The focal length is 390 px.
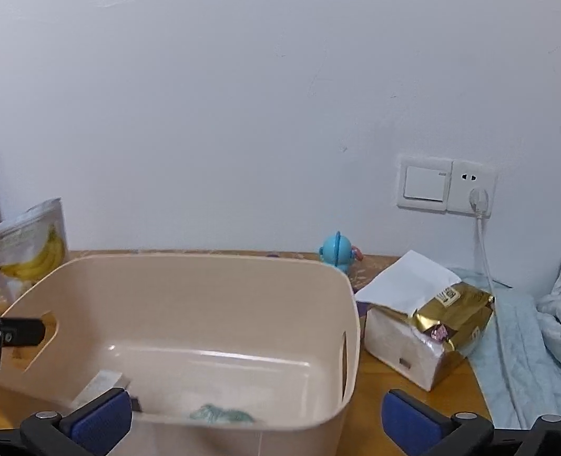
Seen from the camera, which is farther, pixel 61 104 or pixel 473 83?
pixel 61 104

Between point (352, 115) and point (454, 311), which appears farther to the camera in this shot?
point (352, 115)

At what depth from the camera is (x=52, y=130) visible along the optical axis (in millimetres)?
626

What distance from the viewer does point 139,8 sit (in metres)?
0.55

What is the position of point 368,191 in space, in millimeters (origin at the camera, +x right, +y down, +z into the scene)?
(143, -62, 631)

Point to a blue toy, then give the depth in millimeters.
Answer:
[337, 250], 558 millimeters

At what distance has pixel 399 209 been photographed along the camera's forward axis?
63.5 cm

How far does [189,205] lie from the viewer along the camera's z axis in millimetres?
663

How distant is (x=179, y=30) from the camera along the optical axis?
558 mm

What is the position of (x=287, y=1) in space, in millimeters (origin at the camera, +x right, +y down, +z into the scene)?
(15, -352, 533)

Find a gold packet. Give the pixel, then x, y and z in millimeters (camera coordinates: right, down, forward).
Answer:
[455,321], at (182, 90, 369)

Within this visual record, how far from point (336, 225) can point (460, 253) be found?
0.23m

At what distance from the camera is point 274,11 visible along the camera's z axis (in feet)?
1.77

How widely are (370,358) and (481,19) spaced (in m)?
0.55

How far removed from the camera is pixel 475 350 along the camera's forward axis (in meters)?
0.47

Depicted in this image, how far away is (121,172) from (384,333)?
0.51 metres

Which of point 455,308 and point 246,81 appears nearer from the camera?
point 455,308

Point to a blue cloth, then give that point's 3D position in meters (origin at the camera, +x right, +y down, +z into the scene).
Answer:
(555, 353), at (0.401, 0.157, 0.444)

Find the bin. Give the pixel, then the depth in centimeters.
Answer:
[213,269], 38.4 centimeters

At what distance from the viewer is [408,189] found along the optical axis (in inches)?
24.42

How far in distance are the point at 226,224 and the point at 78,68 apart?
1.282 ft
